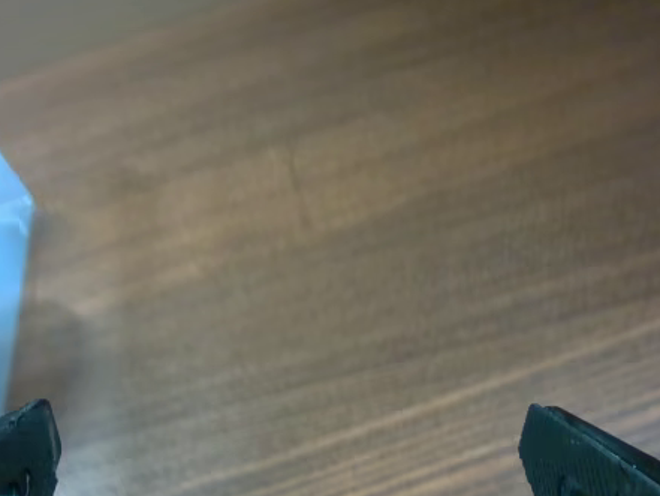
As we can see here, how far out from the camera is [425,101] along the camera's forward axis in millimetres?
368

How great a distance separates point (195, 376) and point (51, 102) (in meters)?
0.376

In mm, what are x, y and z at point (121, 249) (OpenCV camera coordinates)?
(-141, 1, 320)

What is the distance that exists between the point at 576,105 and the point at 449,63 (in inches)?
4.14

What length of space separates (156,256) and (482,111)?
24.7 cm

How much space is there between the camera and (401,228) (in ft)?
0.959

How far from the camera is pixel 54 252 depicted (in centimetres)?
33.0

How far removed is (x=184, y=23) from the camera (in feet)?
1.765

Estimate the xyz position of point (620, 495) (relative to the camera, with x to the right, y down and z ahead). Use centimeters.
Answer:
(4.1, 3.5, 7.1)

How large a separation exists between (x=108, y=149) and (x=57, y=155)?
0.051 m

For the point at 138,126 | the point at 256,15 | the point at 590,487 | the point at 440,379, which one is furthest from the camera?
the point at 256,15

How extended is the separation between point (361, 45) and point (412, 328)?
291 mm

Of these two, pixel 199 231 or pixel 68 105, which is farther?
pixel 68 105

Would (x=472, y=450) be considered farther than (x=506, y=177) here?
No

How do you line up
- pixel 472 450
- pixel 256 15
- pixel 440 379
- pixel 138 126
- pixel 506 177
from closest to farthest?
pixel 472 450 < pixel 440 379 < pixel 506 177 < pixel 138 126 < pixel 256 15

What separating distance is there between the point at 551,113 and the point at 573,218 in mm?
97

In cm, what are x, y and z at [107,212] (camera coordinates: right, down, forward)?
(-16.5, -2.7, 34.9)

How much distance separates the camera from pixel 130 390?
0.251m

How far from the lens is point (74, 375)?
0.263 meters

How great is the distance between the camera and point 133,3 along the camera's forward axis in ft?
1.696

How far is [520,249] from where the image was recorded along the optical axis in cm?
26.9

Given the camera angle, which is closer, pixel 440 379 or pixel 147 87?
pixel 440 379

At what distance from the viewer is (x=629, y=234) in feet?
0.868
